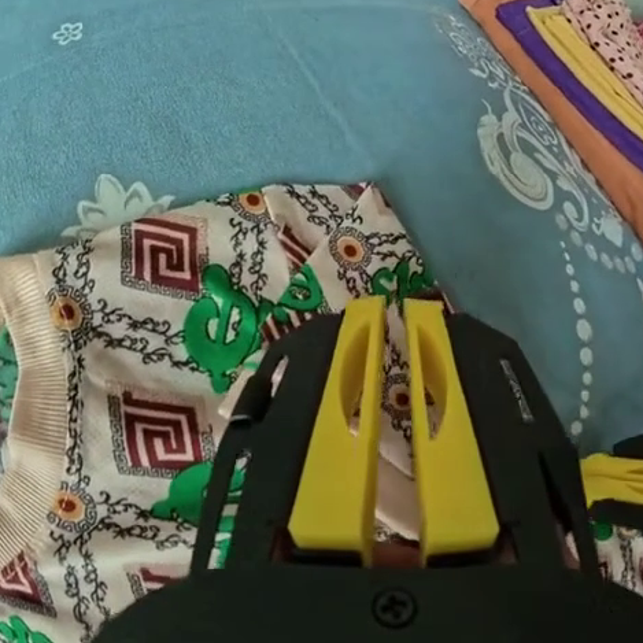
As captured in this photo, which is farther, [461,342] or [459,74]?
[459,74]

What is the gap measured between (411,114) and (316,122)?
0.088 m

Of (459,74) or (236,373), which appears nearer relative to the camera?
(236,373)

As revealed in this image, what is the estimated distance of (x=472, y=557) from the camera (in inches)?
2.28

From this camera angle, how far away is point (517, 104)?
13.39 inches

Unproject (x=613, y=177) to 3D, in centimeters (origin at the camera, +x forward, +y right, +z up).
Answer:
(32.7, 31.6, 16.3)

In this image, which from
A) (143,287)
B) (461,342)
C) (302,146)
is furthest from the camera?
(302,146)

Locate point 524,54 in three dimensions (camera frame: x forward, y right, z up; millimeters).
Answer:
(343, 223, 317)

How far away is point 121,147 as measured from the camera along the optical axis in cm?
19.7

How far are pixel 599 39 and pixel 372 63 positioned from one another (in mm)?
275

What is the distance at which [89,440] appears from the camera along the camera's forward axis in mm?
147

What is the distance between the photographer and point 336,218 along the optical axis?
0.710 feet

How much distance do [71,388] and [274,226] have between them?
12.6 centimetres

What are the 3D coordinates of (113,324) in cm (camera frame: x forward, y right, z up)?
(16.3, -9.4, -0.1)

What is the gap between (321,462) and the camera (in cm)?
7.5

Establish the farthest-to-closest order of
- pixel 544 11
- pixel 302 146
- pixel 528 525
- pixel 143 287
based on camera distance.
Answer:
1. pixel 544 11
2. pixel 302 146
3. pixel 143 287
4. pixel 528 525

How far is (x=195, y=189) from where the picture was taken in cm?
20.0

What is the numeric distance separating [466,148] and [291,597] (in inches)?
12.67

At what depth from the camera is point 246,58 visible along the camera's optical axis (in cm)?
24.7

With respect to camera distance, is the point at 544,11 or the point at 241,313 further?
the point at 544,11

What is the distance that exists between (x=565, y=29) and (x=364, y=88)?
275 millimetres

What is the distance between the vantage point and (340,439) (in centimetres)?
7.9

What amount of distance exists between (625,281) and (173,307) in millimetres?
393
